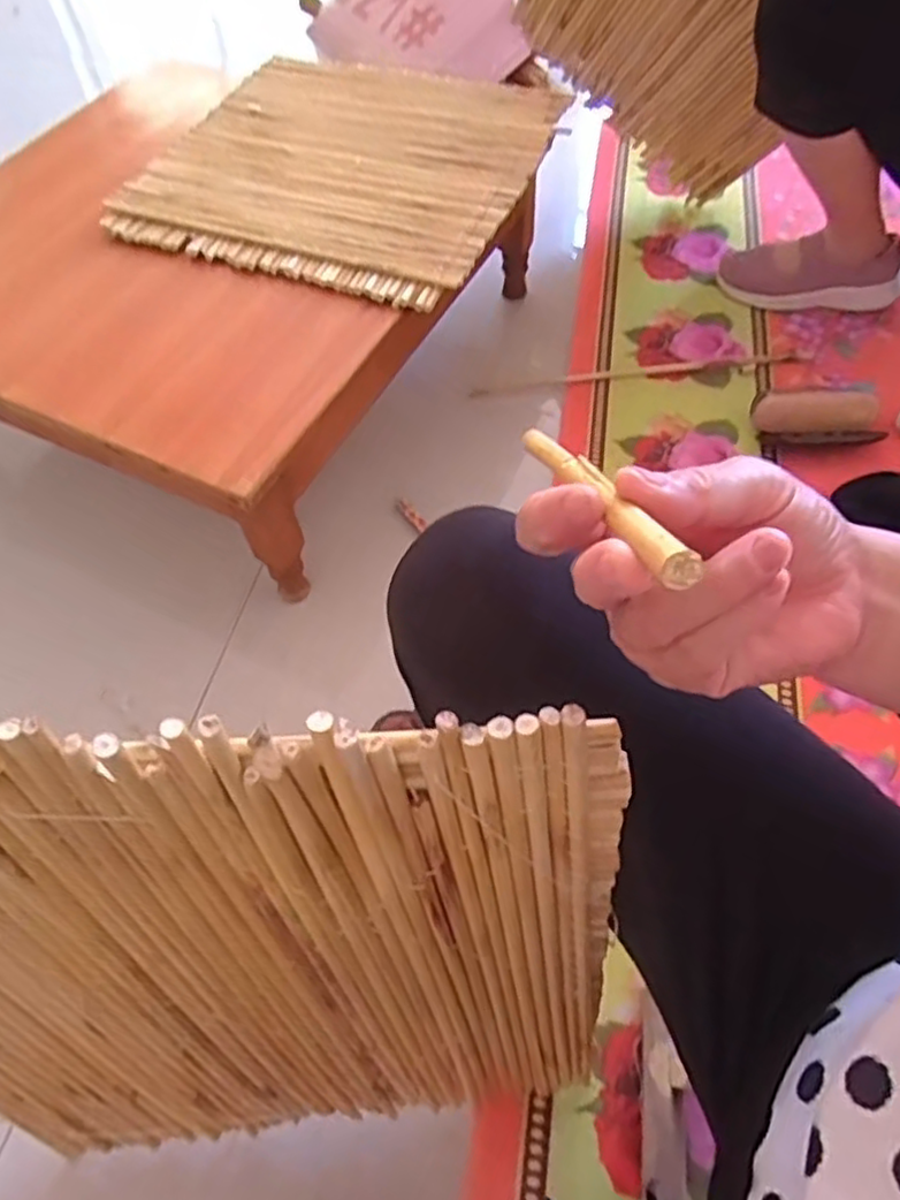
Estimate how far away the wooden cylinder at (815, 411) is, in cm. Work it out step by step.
Endpoints: (751, 413), (879, 410)
True size ≈ 16.7 cm
Size in pixels = sqrt((879 - 751)^2 + (413 - 410)^2) = 128 px
Focal length ≈ 750 px
Depth = focal length * true size / size in pixels = 750 * 16.7 / 128 = 97.9 cm
